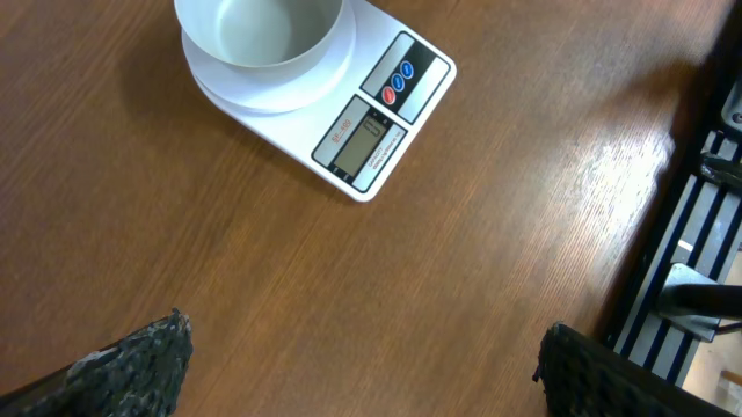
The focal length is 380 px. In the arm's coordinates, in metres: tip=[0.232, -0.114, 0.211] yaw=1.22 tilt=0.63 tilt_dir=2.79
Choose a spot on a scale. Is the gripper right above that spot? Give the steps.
Scale: at (341, 115)
Where the gripper would land: (369, 296)
Gap right in the image ~ -0.025 m
Gap up in the image ~ 0.150 m
Image right, in the arm's axes = (cos(yaw), sin(yaw)) = (cos(1.22), sin(1.22)) = (0.344, 0.939)
Image up, in the arm's axes = (-sin(yaw), cos(yaw)) = (-0.939, 0.344)
Move = gap right * image right + gap up * image up = -0.025 * (0.344, 0.939) + 0.150 * (-0.939, 0.344) = (-0.149, 0.028) m
New position = tip + move = (0.232, -0.114) + (-0.149, 0.028) = (0.083, -0.086) m
Distance to move = sqrt((-0.149)**2 + 0.028**2) = 0.152 m
Lined up (within 0.02 m)? 0.152 >= 0.02, so no
